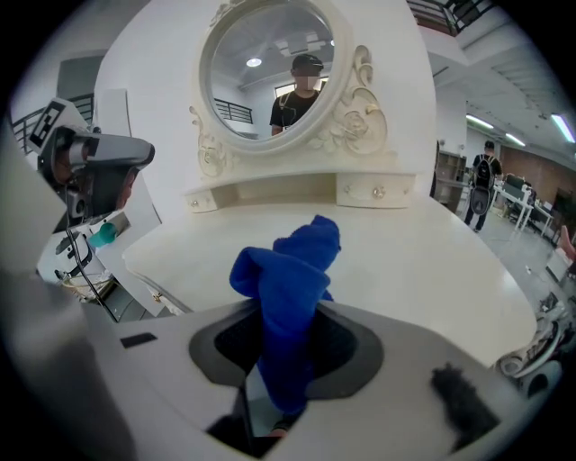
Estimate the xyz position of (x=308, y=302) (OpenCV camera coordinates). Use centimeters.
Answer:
(1.1, 4.1, 7.4)

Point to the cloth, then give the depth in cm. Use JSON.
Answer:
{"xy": [288, 289], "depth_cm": 7.3}

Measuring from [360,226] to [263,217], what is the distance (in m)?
0.213

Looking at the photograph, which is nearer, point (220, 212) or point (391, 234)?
point (391, 234)

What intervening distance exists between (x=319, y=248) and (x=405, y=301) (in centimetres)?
11.4

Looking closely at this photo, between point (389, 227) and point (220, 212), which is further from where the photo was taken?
point (220, 212)

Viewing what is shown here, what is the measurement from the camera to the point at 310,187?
404 mm

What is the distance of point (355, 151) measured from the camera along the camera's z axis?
30.9cm

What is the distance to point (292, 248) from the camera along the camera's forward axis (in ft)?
0.305

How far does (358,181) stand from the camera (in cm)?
25.1

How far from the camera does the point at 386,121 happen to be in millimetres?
237

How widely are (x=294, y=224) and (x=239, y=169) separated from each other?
0.336 meters

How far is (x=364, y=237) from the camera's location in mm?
200

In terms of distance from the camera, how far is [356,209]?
27.9cm

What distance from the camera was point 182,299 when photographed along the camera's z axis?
0.143 m

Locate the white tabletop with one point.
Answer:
(423, 262)

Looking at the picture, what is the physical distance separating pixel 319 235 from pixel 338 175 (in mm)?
226

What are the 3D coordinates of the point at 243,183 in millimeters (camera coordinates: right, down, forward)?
(-172, -182, 474)
